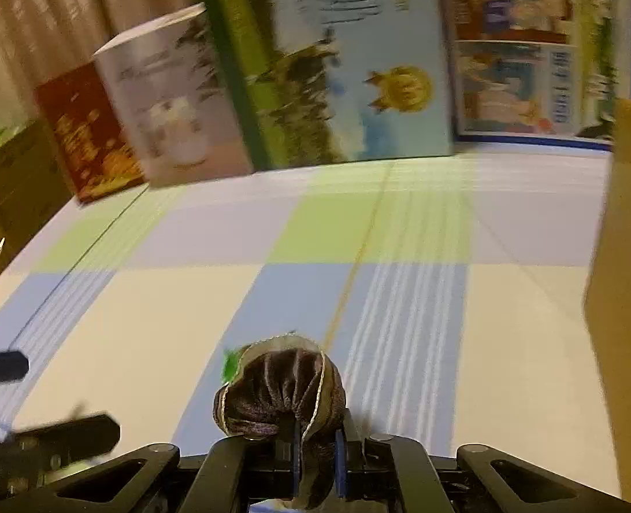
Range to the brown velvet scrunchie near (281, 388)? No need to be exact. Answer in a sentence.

Measured from the camera, the brown velvet scrunchie near (281, 388) is 13 cm away.

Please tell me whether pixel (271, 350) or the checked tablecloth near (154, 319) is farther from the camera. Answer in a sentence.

Of pixel (271, 350) and the checked tablecloth near (154, 319), the more distant from the viewpoint is the checked tablecloth near (154, 319).

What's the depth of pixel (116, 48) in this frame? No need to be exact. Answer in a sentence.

Relative to the camera, pixel (116, 48) sits at a depth of 38 cm.

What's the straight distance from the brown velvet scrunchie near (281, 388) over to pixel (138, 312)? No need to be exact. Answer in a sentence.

A string stretched from the brown velvet scrunchie near (281, 388) to pixel (138, 312) would measure 22 cm.

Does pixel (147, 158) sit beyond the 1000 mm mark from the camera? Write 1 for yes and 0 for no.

0

